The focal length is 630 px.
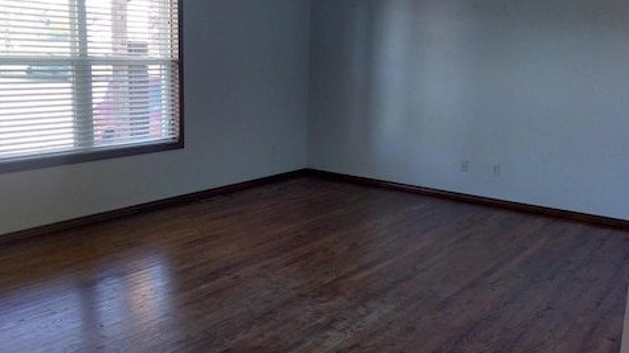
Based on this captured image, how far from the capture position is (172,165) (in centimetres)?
567

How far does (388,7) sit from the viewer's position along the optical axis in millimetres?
6332

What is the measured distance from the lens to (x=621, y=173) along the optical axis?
5.28m

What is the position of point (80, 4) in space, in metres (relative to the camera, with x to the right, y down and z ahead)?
(-1.74, -1.28, 4.74)

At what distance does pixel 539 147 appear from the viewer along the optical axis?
567 cm

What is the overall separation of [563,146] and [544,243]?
1184mm

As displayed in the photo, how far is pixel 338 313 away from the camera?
3409 mm

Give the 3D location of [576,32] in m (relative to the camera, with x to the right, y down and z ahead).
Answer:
(2.22, -1.22, 5.31)

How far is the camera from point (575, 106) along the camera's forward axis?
5.42 m

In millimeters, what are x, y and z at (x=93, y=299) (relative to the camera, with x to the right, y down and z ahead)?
(-1227, 684, 3536)

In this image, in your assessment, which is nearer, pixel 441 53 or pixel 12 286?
pixel 12 286

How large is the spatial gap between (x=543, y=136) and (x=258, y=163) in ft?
9.26

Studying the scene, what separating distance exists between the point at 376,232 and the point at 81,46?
266 cm

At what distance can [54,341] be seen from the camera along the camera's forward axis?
3024 mm

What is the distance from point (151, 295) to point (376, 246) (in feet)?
5.61

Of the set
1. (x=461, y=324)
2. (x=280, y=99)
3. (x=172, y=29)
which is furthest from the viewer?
(x=280, y=99)

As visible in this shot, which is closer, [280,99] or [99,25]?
[99,25]

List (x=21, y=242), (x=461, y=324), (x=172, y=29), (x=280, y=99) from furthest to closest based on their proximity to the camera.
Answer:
(x=280, y=99)
(x=172, y=29)
(x=21, y=242)
(x=461, y=324)

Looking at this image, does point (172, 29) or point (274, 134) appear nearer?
point (172, 29)

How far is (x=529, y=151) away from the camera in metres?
5.74

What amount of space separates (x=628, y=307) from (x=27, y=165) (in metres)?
3.98

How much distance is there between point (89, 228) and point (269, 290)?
75.1 inches

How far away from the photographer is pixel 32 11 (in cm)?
443
